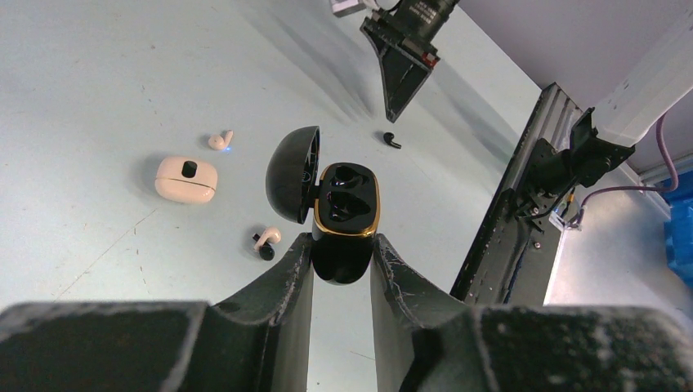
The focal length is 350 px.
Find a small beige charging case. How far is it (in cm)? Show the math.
Location: (186, 175)
Opposite edges: (182, 201), (190, 158)
Size in pixels = sqrt((190 - 182)**2 + (201 - 158)**2) = 44 px
Physical size ~ 4.2 cm
Distance = focal length * physical size / size in pixels = 350 * 4.2 / 44 = 33.4 cm
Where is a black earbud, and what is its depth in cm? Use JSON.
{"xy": [388, 136], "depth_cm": 48.8}
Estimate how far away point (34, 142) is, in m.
0.307
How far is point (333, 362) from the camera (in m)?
0.349
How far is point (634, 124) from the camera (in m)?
0.445
